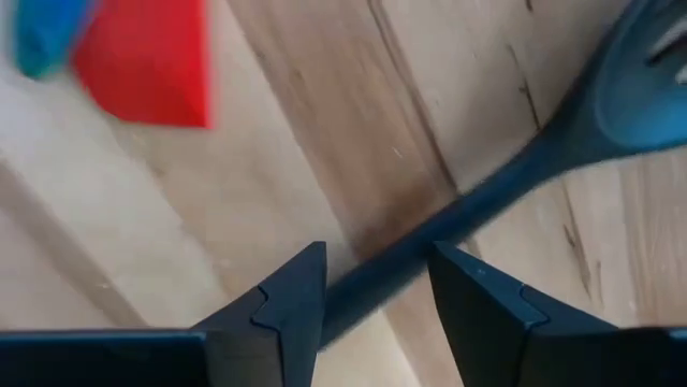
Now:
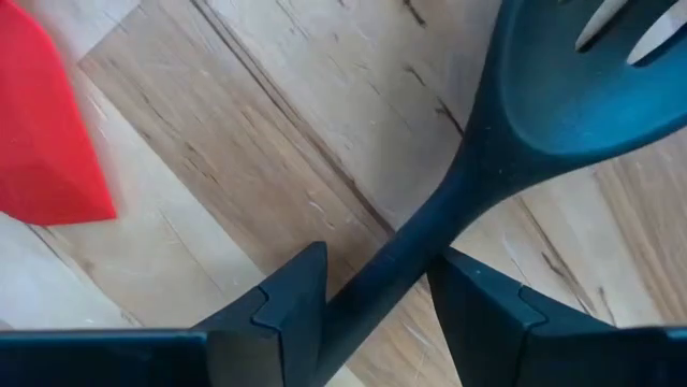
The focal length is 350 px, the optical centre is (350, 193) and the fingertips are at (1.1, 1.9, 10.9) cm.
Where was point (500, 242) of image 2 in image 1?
[535, 208]
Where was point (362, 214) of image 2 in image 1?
[433, 167]
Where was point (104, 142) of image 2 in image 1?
[217, 54]
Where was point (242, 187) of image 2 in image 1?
[336, 122]
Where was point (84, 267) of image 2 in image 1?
[154, 171]
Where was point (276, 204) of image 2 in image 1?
[362, 144]
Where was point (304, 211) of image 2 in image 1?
[385, 154]
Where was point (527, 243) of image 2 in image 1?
[555, 213]
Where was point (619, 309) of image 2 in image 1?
[607, 282]
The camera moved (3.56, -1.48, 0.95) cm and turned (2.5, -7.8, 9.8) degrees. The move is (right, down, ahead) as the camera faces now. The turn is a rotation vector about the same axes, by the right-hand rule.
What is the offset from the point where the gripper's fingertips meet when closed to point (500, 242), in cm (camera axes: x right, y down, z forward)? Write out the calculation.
Match in image 1: (535, 208)
Lens distortion: small
Corrected for the turn = (535, 208) rotated by (-2.5, 7.8, -9.8) degrees = (602, 186)
Parallax in x = 602 - 500 = 102 px
Pixels from centre = 602 - 350 = 252 px
Depth = (focal length * move right - pixels from centre * move ahead) / parallax = (350 * 3.56 - 252 * 0.95) / 102 = (1246 - 239.4) / 102 = 1006.6 / 102 = 9.9 cm
Right of the camera = (x - centre x) * depth / focal length = (500 - 350) * 9.9 / 350 = 4.2 cm
Down from the camera = (y - centre y) * depth / focal length = (242 - 193) * 9.9 / 350 = 1.4 cm
From the fingertips = (right, down, depth) - fingertips = (4.2, 1.4, 9.9) - (1.1, 1.9, 10.9) = (3.1, -0.5, -1.0) cm
Would the fingertips close on that exact spot? maybe
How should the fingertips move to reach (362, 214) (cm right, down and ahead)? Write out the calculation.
Match in image 1: (433, 167)
Lens distortion: small
Corrected for the turn = (433, 167) rotated by (-2.5, 7.8, -9.8) degrees = (480, 163)
Parallax in x = 480 - 362 = 118 px
Pixels from centre = 480 - 350 = 130 px
Depth = (focal length * move right - pixels from centre * move ahead) / parallax = (350 * 3.56 - 130 * 0.95) / 118 = (1246 - 123.5) / 118 = 1122.5 / 118 = 9.5 cm
Right of the camera = (x - centre x) * depth / focal length = (362 - 350) * 9.5 / 350 = 0.3 cm
Down from the camera = (y - centre y) * depth / focal length = (214 - 193) * 9.5 / 350 = 0.6 cm
From the fingertips = (right, down, depth) - fingertips = (0.3, 0.6, 9.5) - (1.1, 1.9, 10.9) = (-0.8, -1.3, -1.4) cm
Would the fingertips close on that exact spot? maybe
